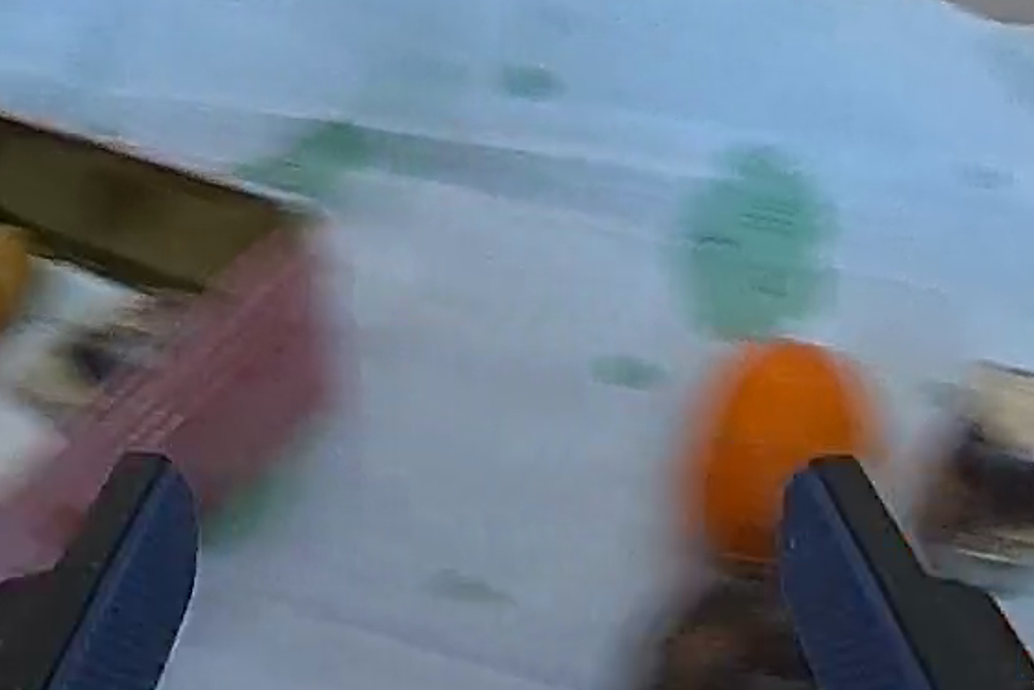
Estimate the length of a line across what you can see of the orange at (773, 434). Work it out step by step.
Actual size ≈ 4.3 cm
Endpoints: (695, 519), (844, 359)
Apparent size = √((844 - 695)² + (519 - 359)²) = 219 px
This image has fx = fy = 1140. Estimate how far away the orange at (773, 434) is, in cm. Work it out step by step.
Depth = focal length · actual size / apparent size = 1140 · 4.3 / 219 = 22.4 cm
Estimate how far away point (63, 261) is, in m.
0.31
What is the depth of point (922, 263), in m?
0.30
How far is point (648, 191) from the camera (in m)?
0.33
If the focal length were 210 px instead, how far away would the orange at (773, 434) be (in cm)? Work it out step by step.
Depth = focal length · actual size / apparent size = 210 · 4.3 / 219 = 4.1 cm
